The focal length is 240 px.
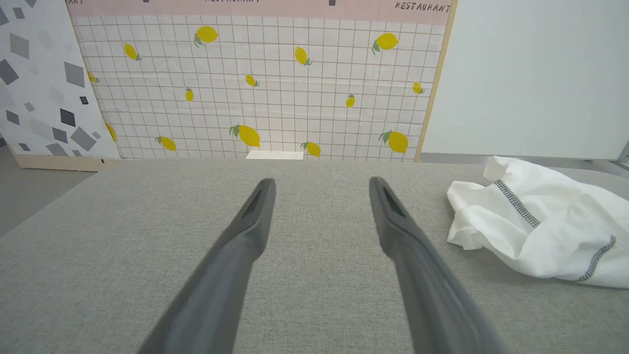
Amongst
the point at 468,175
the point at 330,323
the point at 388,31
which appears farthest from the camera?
the point at 388,31

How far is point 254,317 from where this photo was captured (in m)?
0.198

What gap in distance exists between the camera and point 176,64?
832 millimetres

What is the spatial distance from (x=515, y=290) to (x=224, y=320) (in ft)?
0.905

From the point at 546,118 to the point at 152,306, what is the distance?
151.8cm

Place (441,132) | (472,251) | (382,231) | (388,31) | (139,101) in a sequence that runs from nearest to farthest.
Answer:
1. (382,231)
2. (472,251)
3. (388,31)
4. (139,101)
5. (441,132)

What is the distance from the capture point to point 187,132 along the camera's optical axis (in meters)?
0.961

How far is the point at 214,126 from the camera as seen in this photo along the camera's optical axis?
0.946m

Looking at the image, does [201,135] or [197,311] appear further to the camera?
[201,135]

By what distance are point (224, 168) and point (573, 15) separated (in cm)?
138.1

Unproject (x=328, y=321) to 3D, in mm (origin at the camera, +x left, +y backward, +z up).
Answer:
(-14, -196, -126)

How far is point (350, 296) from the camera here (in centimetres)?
21.5

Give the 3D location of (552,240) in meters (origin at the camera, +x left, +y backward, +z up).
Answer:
(-0.234, -0.223, -0.070)

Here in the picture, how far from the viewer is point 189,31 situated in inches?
30.69

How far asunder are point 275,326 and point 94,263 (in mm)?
206

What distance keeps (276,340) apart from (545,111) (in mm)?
1430

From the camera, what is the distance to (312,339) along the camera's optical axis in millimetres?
185

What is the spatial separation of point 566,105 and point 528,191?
47.88 inches

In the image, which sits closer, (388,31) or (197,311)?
(197,311)

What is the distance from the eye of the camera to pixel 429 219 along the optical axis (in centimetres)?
30.2

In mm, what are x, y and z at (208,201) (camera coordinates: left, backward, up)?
(145, -333, -45)

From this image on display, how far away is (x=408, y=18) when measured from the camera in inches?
29.54

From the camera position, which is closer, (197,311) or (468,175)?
(197,311)
